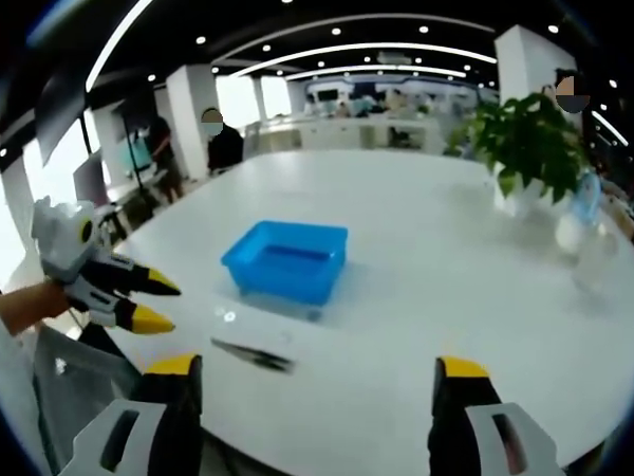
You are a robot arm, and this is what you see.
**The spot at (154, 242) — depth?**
The z-distance from the camera to the spot at (154, 242) is 52.4 centimetres.

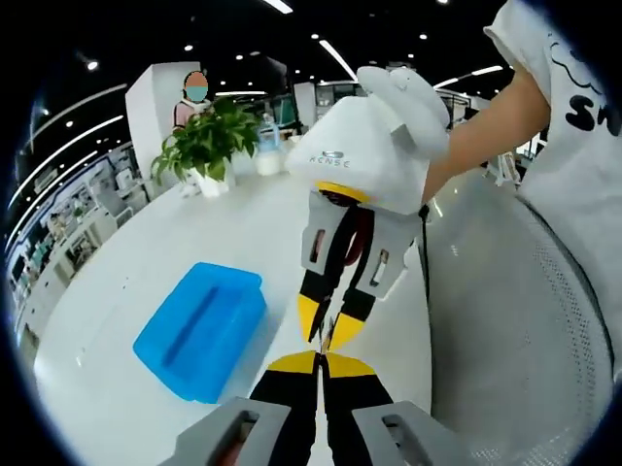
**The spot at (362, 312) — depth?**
The z-distance from the camera to the spot at (362, 312) is 14.9 centimetres.

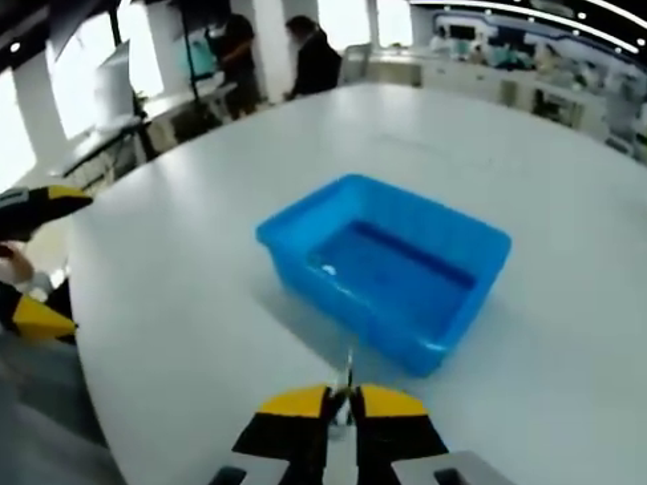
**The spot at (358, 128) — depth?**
The z-distance from the camera to the spot at (358, 128) is 56.4 centimetres.

